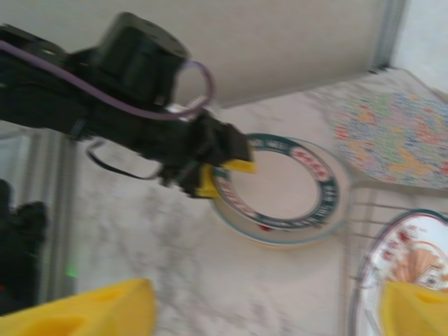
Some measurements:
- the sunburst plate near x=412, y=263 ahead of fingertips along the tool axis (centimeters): 19
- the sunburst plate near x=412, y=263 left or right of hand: right
